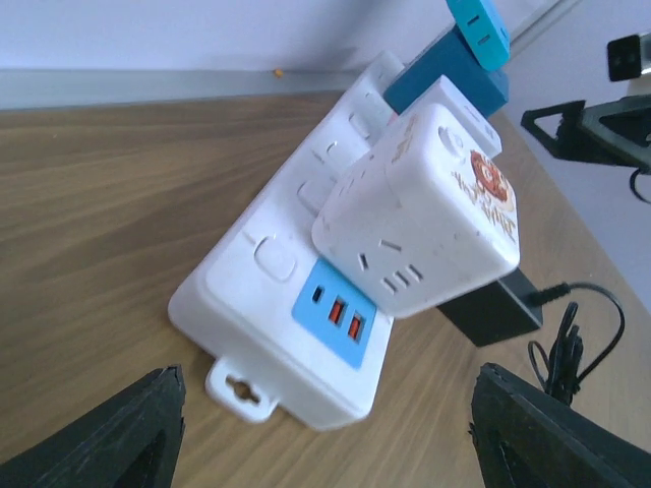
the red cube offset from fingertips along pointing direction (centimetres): no red cube visible
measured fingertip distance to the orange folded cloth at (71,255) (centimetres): not visible
fingertip-to-white cube distance (centimetres): 6.5
black plug visible: yes
